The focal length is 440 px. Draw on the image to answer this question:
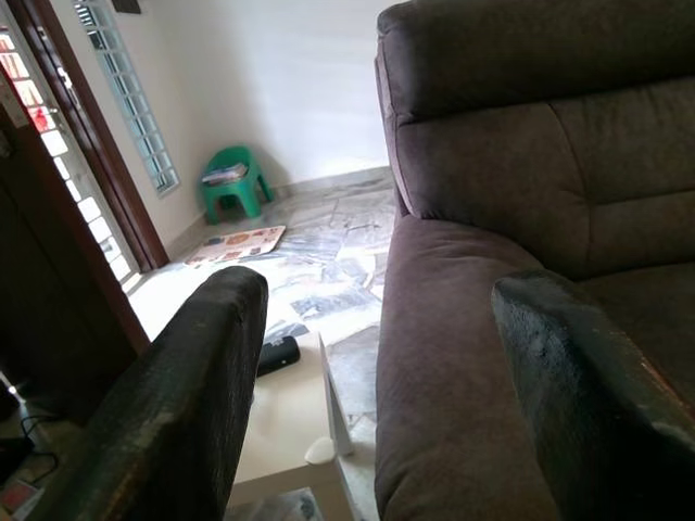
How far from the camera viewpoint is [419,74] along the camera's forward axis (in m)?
0.742

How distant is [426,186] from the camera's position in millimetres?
780

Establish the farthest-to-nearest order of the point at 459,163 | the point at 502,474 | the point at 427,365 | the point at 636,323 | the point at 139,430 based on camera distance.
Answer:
the point at 459,163
the point at 636,323
the point at 427,365
the point at 502,474
the point at 139,430

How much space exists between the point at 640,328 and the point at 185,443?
0.691 m

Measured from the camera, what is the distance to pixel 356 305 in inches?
62.68

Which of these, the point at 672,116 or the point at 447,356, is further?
the point at 672,116

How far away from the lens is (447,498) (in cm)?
32.8

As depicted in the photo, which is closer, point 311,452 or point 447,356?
point 447,356

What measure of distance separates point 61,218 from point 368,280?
1.139 m

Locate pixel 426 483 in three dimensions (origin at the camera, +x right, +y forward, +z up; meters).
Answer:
(0.060, 0.342, -0.177)

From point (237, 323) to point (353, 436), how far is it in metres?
1.094

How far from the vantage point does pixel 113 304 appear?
2.687 feet

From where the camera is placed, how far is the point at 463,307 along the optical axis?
520mm

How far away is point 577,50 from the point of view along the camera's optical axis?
0.687 m

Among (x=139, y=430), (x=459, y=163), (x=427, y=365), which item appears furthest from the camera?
(x=459, y=163)

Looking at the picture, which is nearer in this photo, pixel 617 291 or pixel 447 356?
pixel 447 356

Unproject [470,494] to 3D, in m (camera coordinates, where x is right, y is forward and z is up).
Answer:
(0.090, 0.325, -0.176)

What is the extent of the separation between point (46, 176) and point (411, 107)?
0.635 meters

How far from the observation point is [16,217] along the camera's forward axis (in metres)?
0.814

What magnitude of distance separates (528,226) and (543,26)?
1.032ft

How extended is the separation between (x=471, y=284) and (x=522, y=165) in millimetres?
276

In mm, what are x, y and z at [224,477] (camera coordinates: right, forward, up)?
(-22, 76, -38)

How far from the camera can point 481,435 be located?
35.8cm
